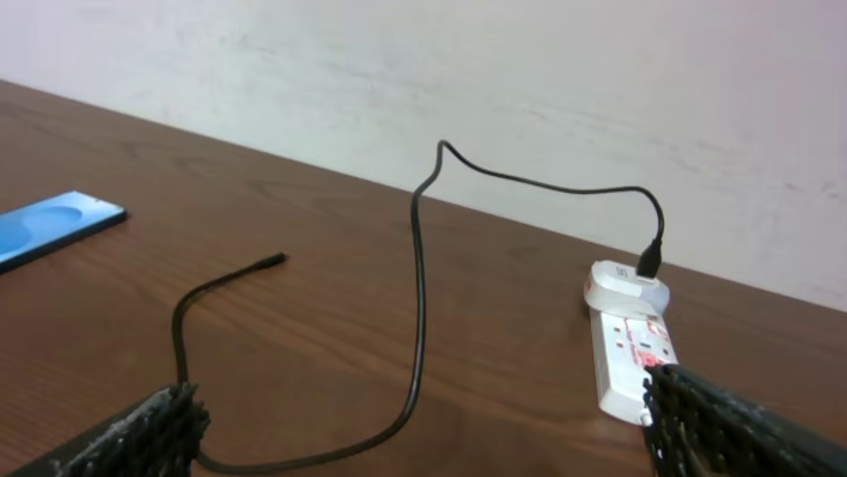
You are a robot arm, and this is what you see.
Operator check: the phone left or right of TCP? left
Robot, how far forward along the approach axis is the phone from your fingertips in mm? Roughly is fine. Just the number. 280
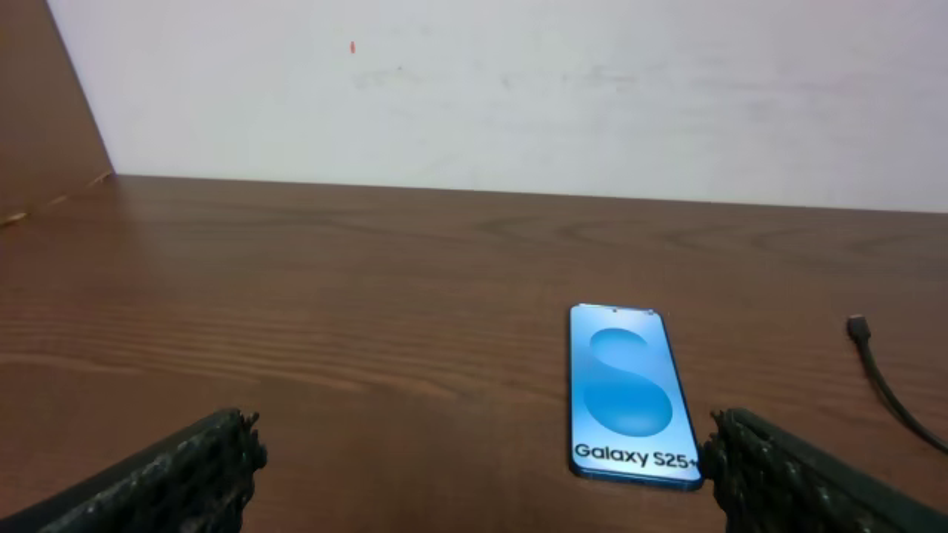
Operator check: the phone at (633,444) left or right of TCP? right
Robot, how far forward along the approach axis is the phone from your fingertips in mm? Roughly is fine. Just the number. 134
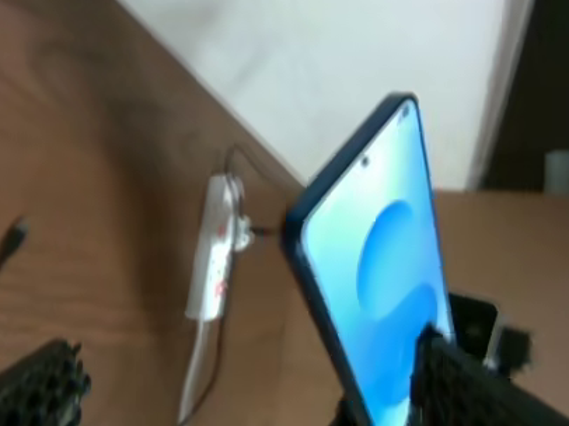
Operator check: the phone at (360,247) left or right of TCP? right
Robot, how far forward along the approach axis is the phone at (360,247) from your fingertips in mm? Roughly is fine. Just the number. 56
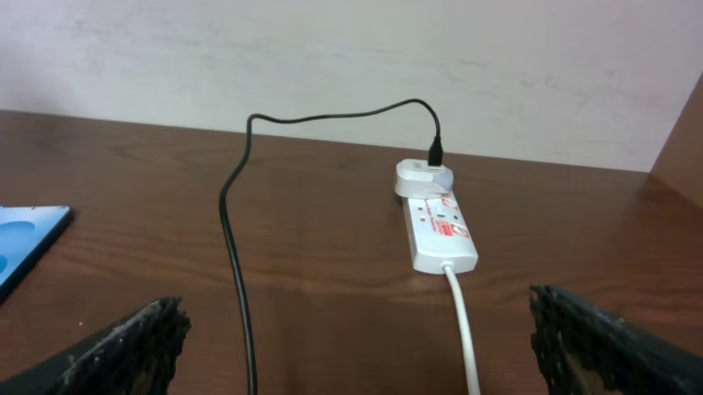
Operator check: the phone left or right of TCP? left
Robot, how far forward along the approach axis is the phone from your fingertips in mm? Roughly is fine. Just the number. 229
